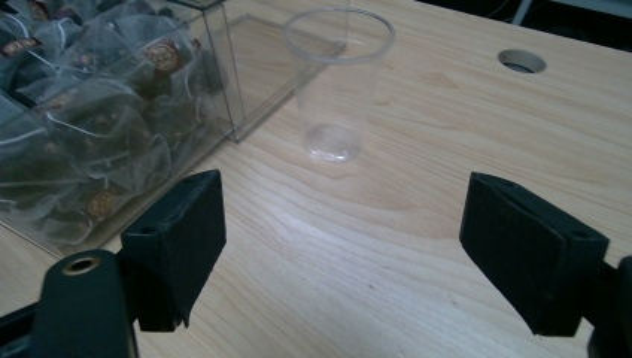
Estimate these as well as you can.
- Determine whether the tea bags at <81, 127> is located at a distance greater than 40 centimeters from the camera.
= no
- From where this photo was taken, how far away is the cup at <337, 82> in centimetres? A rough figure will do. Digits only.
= 19
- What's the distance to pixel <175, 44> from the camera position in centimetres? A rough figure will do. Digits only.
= 20
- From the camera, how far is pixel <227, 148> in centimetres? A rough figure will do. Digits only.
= 27
